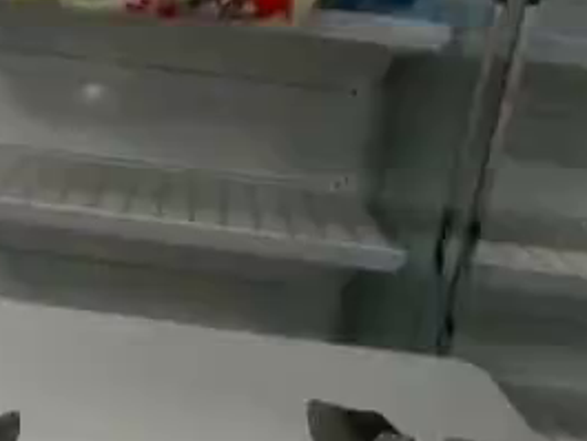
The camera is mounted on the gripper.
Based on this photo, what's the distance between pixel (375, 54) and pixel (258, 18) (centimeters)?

46.4 cm

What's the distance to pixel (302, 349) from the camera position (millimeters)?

674 mm

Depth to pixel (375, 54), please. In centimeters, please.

154.2 cm

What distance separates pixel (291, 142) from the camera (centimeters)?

157.9 cm

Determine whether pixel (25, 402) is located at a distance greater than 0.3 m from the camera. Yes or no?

yes

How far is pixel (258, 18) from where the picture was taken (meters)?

1.129 m

